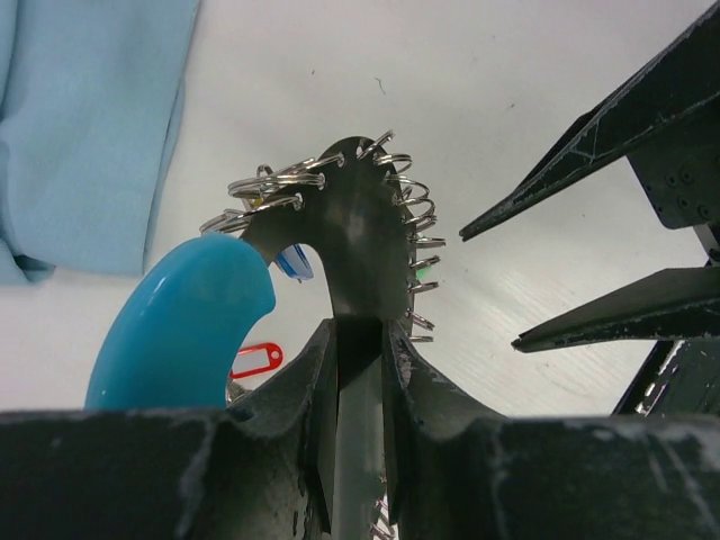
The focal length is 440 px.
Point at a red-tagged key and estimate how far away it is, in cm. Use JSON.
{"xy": [259, 359], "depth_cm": 35.0}
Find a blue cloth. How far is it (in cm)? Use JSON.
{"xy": [91, 70], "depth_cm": 32.5}
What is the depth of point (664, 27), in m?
0.37
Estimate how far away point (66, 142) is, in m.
0.32
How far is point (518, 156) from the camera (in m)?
0.36
